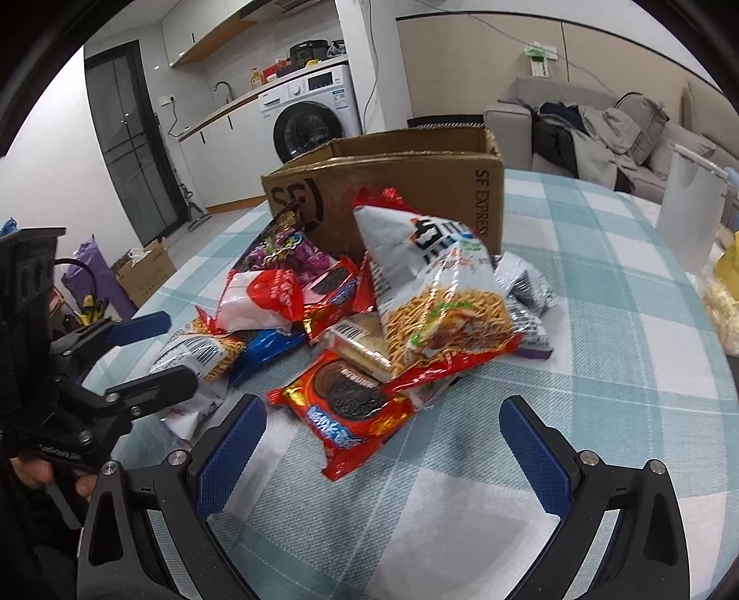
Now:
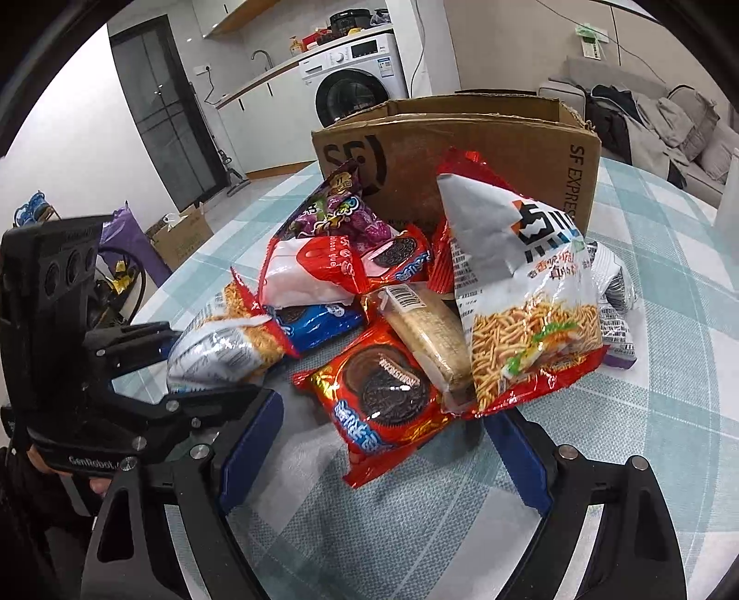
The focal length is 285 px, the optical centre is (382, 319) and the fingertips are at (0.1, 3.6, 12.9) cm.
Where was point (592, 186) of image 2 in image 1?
[499, 203]
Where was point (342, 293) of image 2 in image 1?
[282, 320]
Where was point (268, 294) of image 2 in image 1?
[221, 320]
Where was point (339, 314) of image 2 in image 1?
[286, 334]
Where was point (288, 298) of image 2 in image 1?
[238, 323]
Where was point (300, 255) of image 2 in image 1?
[250, 286]
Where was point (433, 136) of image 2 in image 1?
[358, 176]
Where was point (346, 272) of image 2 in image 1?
[283, 303]
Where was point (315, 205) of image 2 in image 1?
[265, 241]
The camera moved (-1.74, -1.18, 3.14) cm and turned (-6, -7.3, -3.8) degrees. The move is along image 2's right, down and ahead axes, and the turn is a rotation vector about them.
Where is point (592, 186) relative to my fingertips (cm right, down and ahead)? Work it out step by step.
In image 1: (499, 203)
Lens distortion: too large to triangulate
Estimated depth ~ 12.1 cm
Right of the camera ~ 12.5 cm
Down from the camera ~ -8.0 cm
Offset = (right, down, depth) - fingertips = (12.5, -8.0, 12.1) - (0.1, 3.6, 12.9) = (12.4, -11.6, -0.8) cm
Would the fingertips close on that exact spot? no
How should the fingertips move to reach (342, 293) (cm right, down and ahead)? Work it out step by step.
In image 1: (282, 320)
Lens distortion: too large to triangulate
Estimated depth ~ 16.7 cm
Right of the camera = (x - centre x) * depth / focal length = (342 - 382) * 16.7 / 285 = -2.3 cm
Down from the camera = (y - centre y) * depth / focal length = (293 - 319) * 16.7 / 285 = -1.5 cm
Offset = (right, down, depth) - fingertips = (-2.3, -1.5, 16.7) - (0.1, 3.6, 12.9) = (-2.4, -5.1, 3.8) cm
Would the fingertips close on that exact spot? no
